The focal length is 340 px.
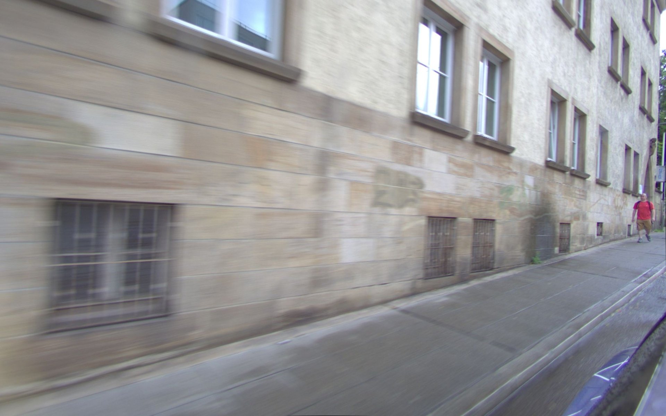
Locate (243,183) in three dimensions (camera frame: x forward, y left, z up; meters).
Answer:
(3.36, 0.83, 0.20)

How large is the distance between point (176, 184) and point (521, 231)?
23.7ft

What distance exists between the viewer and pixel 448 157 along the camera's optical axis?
5.59 meters

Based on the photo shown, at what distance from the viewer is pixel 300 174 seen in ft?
12.4

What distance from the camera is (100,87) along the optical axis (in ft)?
8.55

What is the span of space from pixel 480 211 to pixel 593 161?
275 inches

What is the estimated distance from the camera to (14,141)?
232 centimetres

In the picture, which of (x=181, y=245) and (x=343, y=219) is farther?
(x=343, y=219)

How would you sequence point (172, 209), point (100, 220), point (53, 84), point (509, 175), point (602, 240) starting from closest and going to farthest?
point (53, 84)
point (100, 220)
point (172, 209)
point (509, 175)
point (602, 240)

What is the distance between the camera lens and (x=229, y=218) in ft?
10.8

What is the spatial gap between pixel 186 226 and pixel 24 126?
1281 millimetres

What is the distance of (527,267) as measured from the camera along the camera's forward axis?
7.22 m

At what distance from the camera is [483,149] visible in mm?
6319

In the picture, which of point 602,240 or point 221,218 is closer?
point 221,218

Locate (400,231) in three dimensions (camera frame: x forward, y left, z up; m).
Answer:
(4.86, -1.02, -0.38)

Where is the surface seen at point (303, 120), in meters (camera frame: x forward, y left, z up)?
(3.81, 0.28, 0.90)

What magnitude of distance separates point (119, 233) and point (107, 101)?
1000 millimetres

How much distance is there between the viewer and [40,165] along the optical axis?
241cm

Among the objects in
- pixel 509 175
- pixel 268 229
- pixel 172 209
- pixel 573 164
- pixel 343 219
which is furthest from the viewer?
pixel 573 164

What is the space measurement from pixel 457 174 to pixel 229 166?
3.99 meters

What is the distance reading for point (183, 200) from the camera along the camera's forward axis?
3.03m

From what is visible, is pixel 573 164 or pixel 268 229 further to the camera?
pixel 573 164

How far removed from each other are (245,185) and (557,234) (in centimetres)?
856
